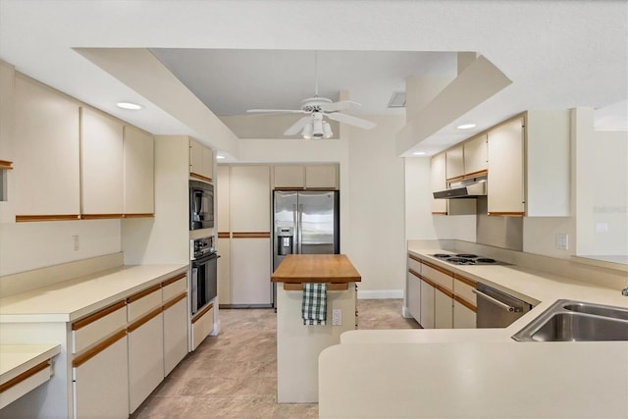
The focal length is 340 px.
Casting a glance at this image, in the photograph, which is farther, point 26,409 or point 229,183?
point 229,183

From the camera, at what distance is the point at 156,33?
4.58 ft

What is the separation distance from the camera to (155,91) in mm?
2273

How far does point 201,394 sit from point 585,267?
2.93 meters

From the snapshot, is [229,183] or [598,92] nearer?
[598,92]

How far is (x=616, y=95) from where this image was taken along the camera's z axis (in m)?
2.11

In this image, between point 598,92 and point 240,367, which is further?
point 240,367

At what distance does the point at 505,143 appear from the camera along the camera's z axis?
2668mm

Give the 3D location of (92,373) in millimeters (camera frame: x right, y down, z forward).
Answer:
(-1181, 875, 1808)

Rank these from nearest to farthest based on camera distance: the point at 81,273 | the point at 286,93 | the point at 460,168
1. the point at 81,273
2. the point at 460,168
3. the point at 286,93

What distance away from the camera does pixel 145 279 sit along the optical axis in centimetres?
248

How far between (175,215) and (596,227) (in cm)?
402

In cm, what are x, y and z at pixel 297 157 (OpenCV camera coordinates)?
(-22, -69, 452)

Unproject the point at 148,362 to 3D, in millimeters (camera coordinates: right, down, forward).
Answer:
(-1172, 1085, 2400)

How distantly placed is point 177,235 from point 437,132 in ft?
8.49

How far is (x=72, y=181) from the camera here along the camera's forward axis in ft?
6.98

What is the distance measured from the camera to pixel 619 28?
1339mm

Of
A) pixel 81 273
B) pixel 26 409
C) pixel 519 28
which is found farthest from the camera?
pixel 81 273

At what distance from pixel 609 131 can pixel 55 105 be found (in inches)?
183

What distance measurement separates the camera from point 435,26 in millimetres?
1330

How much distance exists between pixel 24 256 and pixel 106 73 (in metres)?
1.30

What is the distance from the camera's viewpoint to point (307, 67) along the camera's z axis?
3.67 m

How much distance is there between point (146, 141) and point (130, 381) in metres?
1.95
